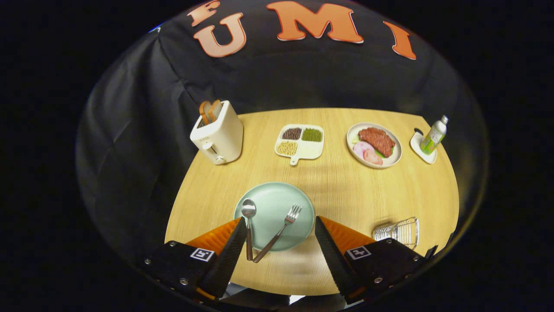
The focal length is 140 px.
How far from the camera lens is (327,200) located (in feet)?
1.109

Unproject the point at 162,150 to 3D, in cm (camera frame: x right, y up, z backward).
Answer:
(-74.7, 8.2, -65.5)

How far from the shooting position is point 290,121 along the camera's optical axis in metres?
0.576

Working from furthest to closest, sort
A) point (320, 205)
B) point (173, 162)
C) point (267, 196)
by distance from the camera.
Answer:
1. point (173, 162)
2. point (267, 196)
3. point (320, 205)

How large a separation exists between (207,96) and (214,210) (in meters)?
0.743

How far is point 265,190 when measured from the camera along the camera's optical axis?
0.377 meters

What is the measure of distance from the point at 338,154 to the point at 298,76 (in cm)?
44.2

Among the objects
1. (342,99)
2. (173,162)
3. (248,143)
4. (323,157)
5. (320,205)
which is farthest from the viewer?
(173,162)

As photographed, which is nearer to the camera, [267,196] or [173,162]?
[267,196]

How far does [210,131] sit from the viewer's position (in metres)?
0.356

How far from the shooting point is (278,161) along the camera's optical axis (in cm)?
45.1

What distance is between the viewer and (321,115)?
1.852 ft

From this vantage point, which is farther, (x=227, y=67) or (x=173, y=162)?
(x=173, y=162)

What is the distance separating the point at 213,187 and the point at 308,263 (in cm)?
38.9

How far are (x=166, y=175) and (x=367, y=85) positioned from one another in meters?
1.281

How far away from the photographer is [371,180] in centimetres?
34.1

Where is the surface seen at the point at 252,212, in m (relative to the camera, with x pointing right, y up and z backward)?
(-0.075, -0.153, -0.345)

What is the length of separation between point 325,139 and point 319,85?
32.3 cm

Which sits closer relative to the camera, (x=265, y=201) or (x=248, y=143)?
(x=265, y=201)

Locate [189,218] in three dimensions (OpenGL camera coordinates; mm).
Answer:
(-309, -218, -368)

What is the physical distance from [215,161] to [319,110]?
1.648 ft

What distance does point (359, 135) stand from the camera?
0.427 metres

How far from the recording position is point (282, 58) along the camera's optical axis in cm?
45.2
